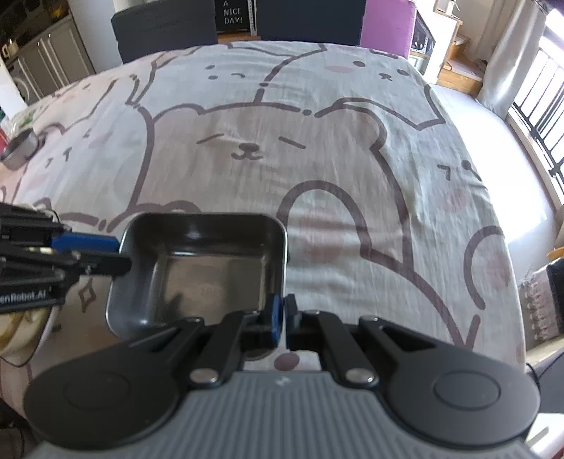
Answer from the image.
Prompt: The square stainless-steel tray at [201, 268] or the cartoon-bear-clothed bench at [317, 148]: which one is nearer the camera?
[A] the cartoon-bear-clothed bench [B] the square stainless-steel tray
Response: [B]

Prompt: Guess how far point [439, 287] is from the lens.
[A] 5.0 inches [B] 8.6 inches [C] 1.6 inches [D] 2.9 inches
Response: [B]

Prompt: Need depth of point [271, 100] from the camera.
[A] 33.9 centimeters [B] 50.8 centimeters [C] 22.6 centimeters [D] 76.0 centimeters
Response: [A]

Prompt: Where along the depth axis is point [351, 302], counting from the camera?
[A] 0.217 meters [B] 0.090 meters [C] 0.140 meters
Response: [A]

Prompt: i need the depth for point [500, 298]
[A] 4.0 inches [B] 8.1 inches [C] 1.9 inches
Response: [B]

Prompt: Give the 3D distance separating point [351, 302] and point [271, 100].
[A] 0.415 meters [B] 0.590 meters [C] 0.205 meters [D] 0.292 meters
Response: [D]

